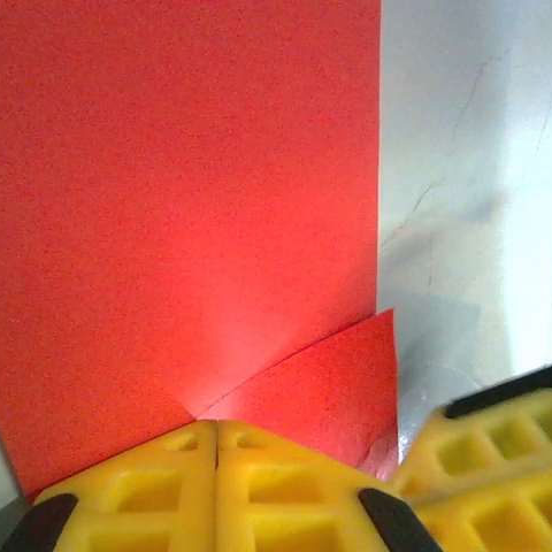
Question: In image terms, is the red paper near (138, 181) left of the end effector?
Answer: Yes.

